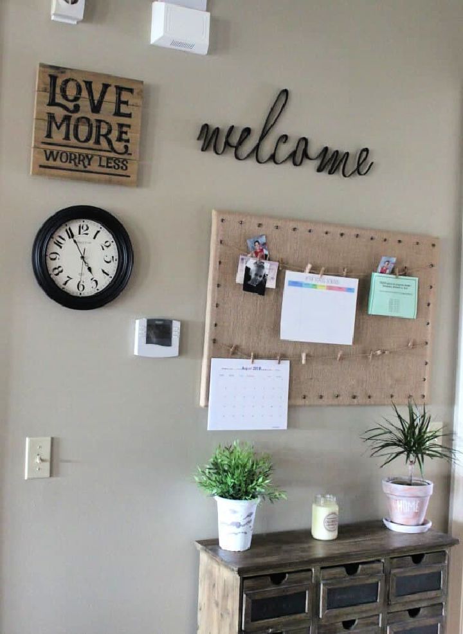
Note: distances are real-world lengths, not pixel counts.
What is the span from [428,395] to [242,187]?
1011 millimetres

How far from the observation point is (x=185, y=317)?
2.24m

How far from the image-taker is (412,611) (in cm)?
232

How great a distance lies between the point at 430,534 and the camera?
2.41 m

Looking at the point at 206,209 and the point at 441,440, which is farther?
the point at 441,440

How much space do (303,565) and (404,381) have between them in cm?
79

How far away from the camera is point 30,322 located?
2031 millimetres

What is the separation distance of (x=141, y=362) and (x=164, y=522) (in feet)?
1.61

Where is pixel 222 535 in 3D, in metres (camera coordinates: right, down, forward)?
(-0.03, 0.64, 2.16)

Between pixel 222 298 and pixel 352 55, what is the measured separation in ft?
3.16

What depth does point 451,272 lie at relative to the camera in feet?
8.87

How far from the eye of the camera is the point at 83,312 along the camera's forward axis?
2.09 meters

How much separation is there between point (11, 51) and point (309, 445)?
149 centimetres

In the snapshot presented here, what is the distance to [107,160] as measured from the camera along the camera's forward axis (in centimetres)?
209

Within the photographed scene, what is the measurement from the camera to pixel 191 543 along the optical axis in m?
2.26

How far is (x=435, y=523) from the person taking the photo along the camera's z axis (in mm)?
2664

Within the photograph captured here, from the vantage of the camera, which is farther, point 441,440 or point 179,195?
point 441,440

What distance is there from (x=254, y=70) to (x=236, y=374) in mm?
965

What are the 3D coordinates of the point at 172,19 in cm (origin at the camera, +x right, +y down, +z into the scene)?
(-17, -86, 213)

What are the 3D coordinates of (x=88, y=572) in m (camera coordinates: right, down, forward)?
(-0.41, 0.73, 2.11)
